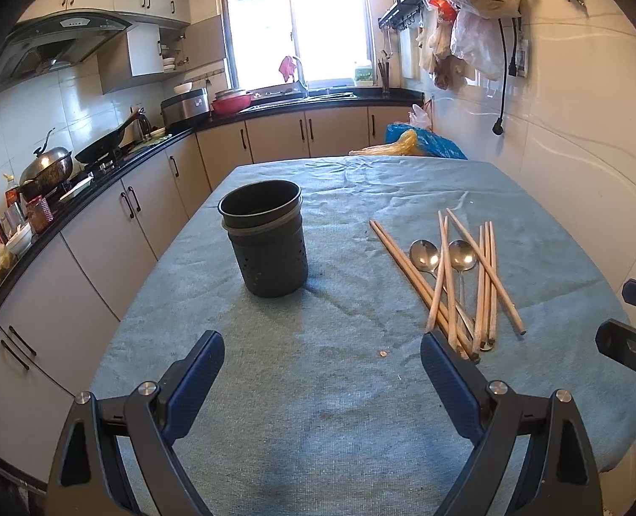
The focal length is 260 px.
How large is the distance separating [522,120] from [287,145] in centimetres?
129.1

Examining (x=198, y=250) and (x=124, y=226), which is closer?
(x=198, y=250)

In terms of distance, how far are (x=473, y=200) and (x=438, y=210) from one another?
0.312 ft

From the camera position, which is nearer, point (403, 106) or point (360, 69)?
point (403, 106)

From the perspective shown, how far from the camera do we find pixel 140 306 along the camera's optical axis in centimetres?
27.2

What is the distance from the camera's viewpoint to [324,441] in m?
0.152

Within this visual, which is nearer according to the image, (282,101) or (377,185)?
(377,185)

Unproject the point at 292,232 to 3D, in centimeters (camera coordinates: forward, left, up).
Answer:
(23.9, 2.3, 2.4)

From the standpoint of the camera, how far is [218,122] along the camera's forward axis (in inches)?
54.47

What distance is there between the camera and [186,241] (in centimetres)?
37.8

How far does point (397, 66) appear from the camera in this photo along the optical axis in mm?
1456

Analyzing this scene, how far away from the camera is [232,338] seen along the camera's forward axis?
233 millimetres

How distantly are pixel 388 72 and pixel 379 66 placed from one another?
3.41 inches

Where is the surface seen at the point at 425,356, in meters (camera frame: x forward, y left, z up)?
(0.106, -0.049, -0.045)

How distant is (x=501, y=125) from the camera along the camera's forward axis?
0.585m

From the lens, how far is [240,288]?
0.287 metres

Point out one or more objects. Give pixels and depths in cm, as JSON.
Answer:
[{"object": "dark utensil holder", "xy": [268, 240], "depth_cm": 22.6}]

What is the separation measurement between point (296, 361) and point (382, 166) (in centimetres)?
47.9
